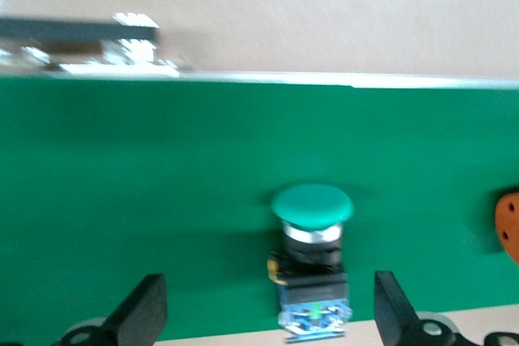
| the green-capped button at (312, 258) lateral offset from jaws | right by 0.8 inches |
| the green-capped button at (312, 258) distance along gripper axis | 1.1 inches |
